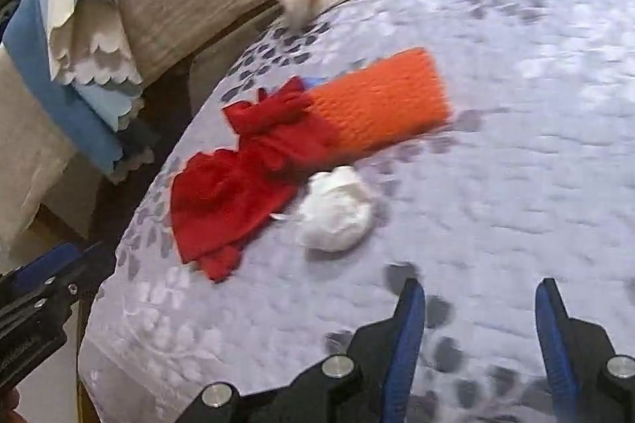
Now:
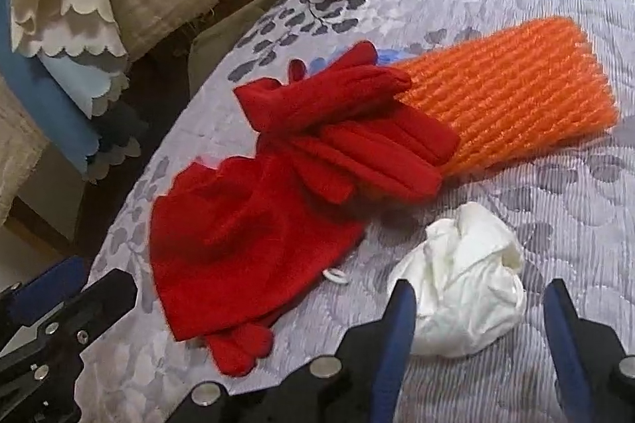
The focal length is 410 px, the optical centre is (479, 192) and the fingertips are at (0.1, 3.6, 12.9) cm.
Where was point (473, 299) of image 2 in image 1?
[327, 210]
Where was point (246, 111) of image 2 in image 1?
[231, 122]
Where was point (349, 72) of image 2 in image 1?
[286, 96]
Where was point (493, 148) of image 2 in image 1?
[367, 136]
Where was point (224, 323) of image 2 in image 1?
[211, 248]
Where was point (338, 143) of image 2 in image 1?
[280, 137]
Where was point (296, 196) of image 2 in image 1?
[258, 169]
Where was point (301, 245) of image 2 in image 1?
[259, 199]
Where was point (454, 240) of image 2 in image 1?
[324, 182]
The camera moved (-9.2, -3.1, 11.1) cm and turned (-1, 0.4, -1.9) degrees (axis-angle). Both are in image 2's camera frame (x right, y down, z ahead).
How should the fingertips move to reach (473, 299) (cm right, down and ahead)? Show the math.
Match in image 1: (327, 210)
Lens distortion: too large to triangulate
Depth by eye ≈ 12.8 cm
Right of the camera = (x - centre x) * depth / focal length = (473 - 479) * 12.8 / 410 = -0.2 cm
Down from the camera = (y - centre y) * depth / focal length = (299 - 192) * 12.8 / 410 = 3.3 cm
From the fingertips = (right, down, depth) - fingertips = (-0.2, 3.3, 12.8) - (0.1, 3.6, 12.9) = (-0.3, -0.3, -0.1) cm
Between the fingers? yes
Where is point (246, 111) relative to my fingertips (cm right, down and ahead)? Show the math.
Match in image 1: (231, 122)
Lens distortion: too large to triangulate
Depth by eye ≈ 18.7 cm
Right of the camera ≈ -12.3 cm
Down from the camera ≈ -4.3 cm
From the fingertips = (right, down, depth) - fingertips = (-12.3, -4.3, 18.7) - (0.1, 3.6, 12.9) = (-12.4, -7.9, 5.8) cm
Between the fingers? no
